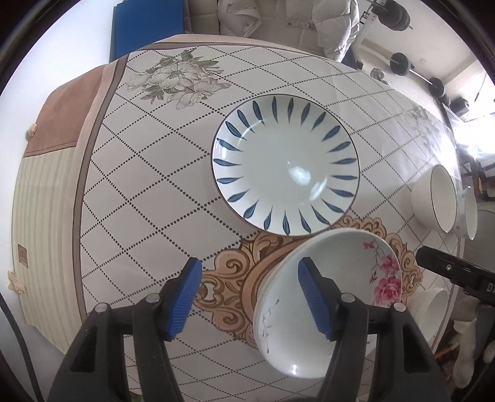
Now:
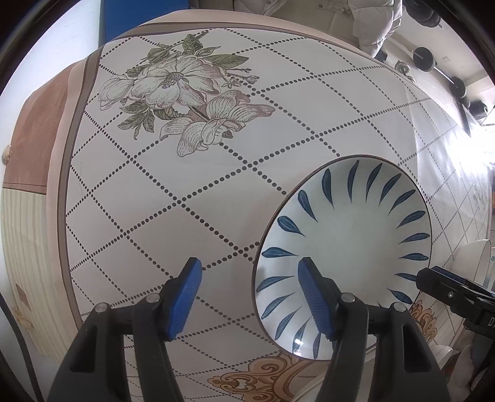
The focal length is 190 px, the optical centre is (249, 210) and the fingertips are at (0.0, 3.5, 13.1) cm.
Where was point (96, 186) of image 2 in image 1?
[121, 130]
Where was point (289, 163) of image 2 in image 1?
[238, 107]
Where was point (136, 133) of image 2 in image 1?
[152, 101]
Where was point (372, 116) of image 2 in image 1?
[296, 83]
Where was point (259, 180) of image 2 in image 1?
[220, 117]
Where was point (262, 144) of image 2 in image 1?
[222, 101]
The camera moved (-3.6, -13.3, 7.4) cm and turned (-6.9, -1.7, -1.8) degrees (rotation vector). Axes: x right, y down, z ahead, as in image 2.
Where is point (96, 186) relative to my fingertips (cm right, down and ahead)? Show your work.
Match in image 1: (121, 130)
Lens distortion: too large to triangulate
Estimated depth ≈ 14.3 cm
Right of the camera ≈ -15.2 cm
Down from the camera ≈ -2.5 cm
From the fingertips = (right, down, depth) - fingertips = (-15.2, -2.5, 14.3) - (0.0, 3.5, 13.1) = (-15.2, -6.0, 1.2) cm
Would the fingertips close on that exact spot? no
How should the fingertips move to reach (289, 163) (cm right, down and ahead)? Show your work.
Match in image 1: (238, 107)
Lens distortion: too large to triangulate
Estimated depth ≈ 14.6 cm
Right of the camera ≈ 3.2 cm
Down from the camera ≈ -3.8 cm
From the fingertips = (right, down, depth) - fingertips = (3.2, -3.8, 14.6) - (0.0, 3.5, 13.1) = (3.2, -7.3, 1.5) cm
Would the fingertips close on that exact spot? no
